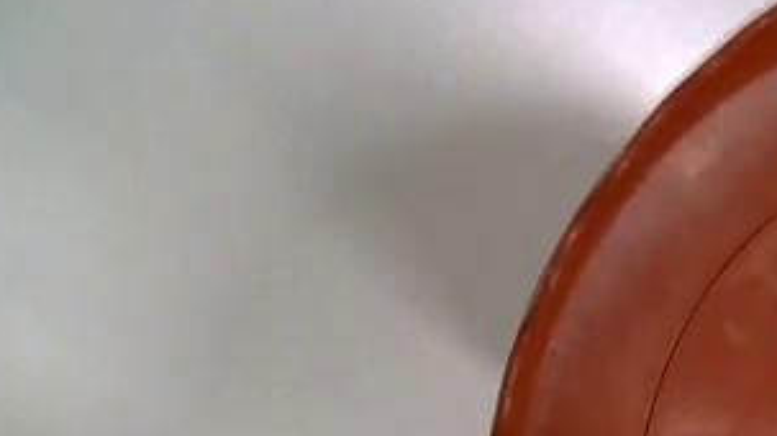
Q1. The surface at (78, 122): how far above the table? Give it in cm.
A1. The surface at (78, 122) is 0.0 cm above the table.

